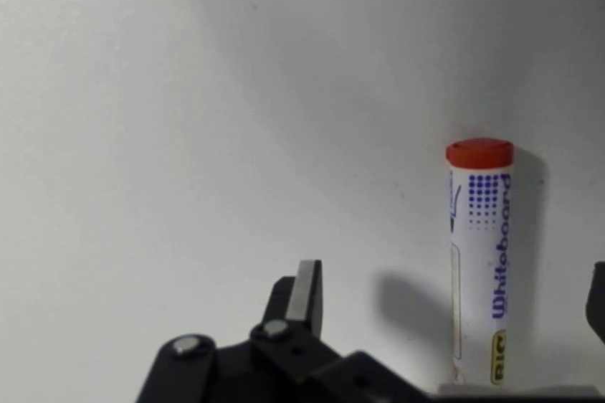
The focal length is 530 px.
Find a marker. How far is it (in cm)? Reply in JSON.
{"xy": [480, 156], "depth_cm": 17.0}
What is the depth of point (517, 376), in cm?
21.2
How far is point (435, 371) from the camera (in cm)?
21.0
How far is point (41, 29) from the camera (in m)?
0.166
